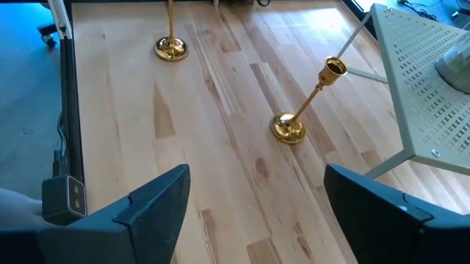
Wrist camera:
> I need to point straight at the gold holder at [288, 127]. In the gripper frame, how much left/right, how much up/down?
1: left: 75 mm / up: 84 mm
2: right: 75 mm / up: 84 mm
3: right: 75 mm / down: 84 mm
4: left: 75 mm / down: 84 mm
3: right: 75 mm / down: 84 mm
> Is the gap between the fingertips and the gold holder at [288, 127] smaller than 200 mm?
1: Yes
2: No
2: No
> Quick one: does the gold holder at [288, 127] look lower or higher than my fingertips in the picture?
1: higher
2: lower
1: higher
